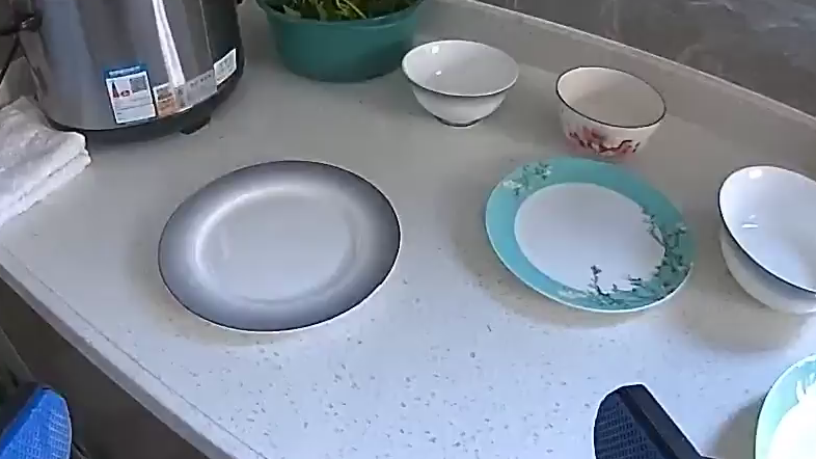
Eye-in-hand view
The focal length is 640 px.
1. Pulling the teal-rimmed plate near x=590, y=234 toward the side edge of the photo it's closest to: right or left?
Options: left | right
right
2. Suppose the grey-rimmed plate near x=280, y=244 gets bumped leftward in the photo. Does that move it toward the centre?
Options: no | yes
no
